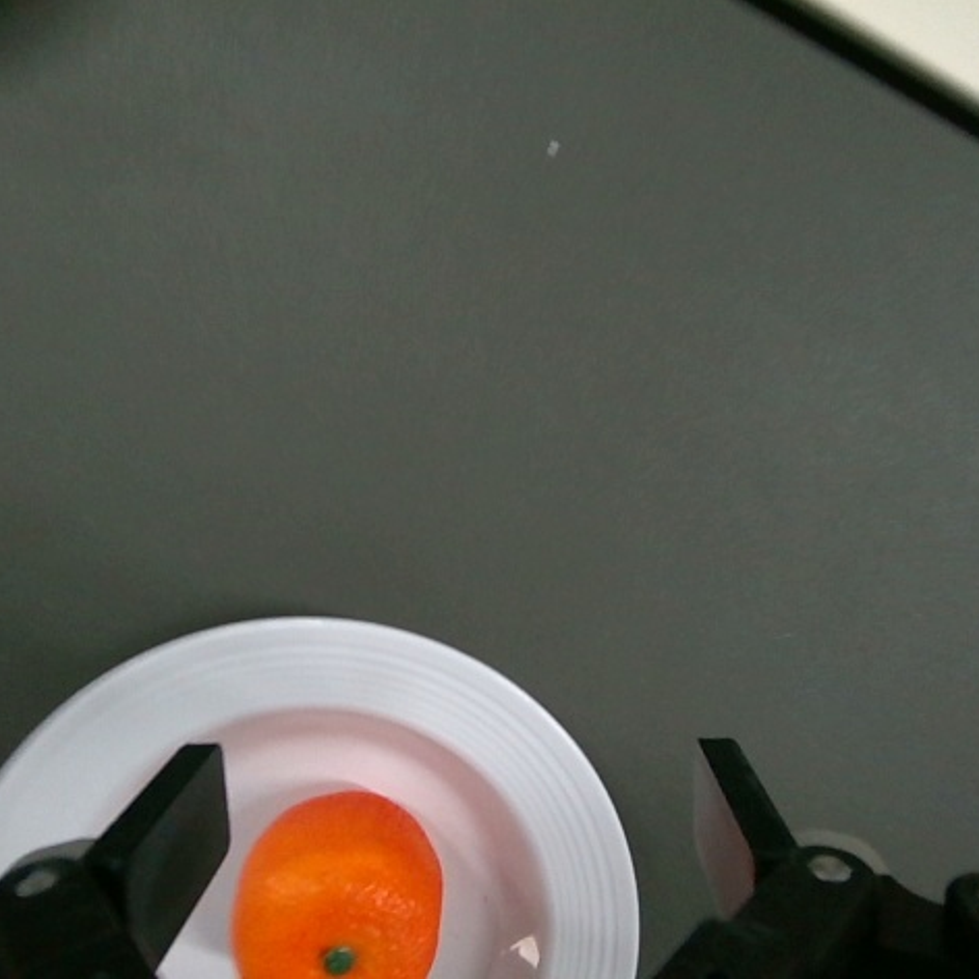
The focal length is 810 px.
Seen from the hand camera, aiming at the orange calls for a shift down.
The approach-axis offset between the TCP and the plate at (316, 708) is 9.5 centimeters.
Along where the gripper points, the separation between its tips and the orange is 5.6 centimeters.
